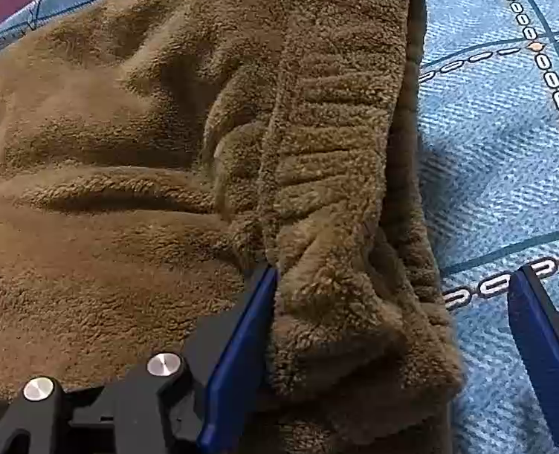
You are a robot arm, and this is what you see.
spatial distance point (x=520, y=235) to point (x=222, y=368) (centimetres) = 12.3
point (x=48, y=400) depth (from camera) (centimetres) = 7.5
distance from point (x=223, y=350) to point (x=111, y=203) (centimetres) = 8.7
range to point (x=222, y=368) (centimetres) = 8.3
